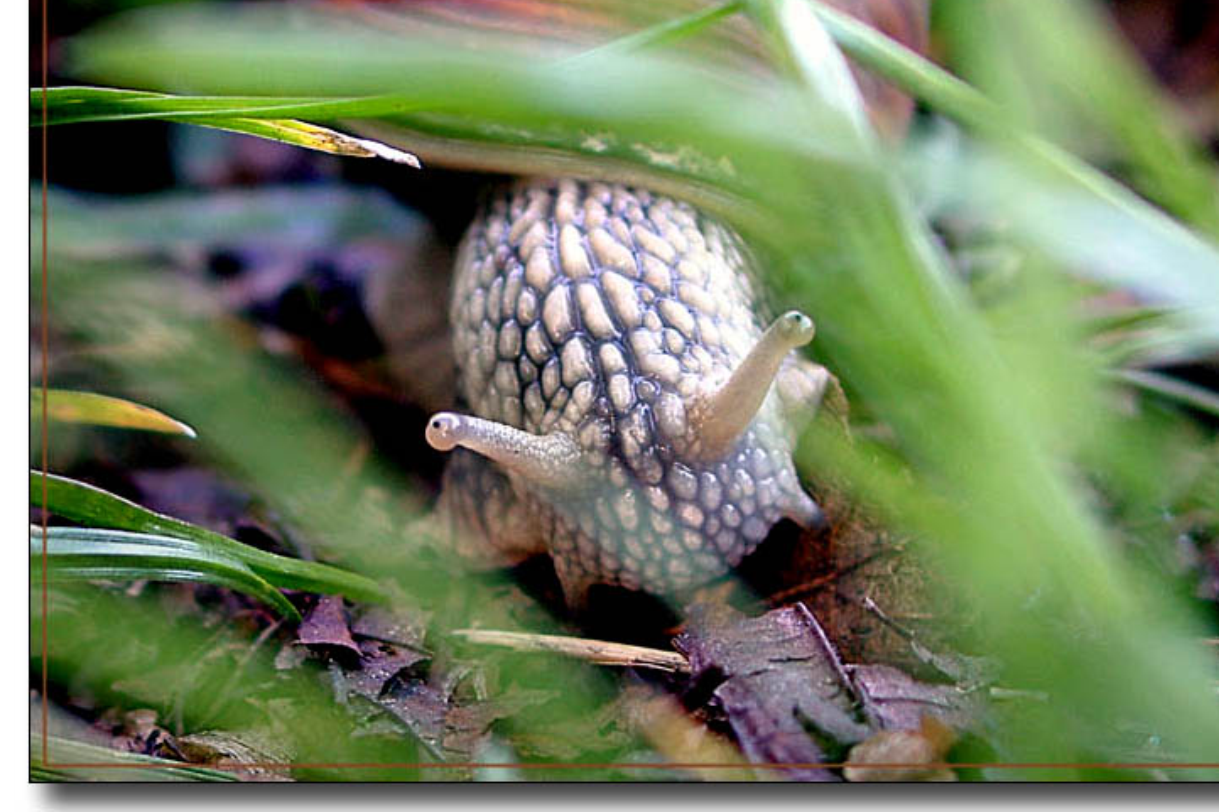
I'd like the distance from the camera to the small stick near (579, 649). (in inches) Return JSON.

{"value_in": 4.8}

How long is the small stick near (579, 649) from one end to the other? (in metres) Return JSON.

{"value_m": 0.014}

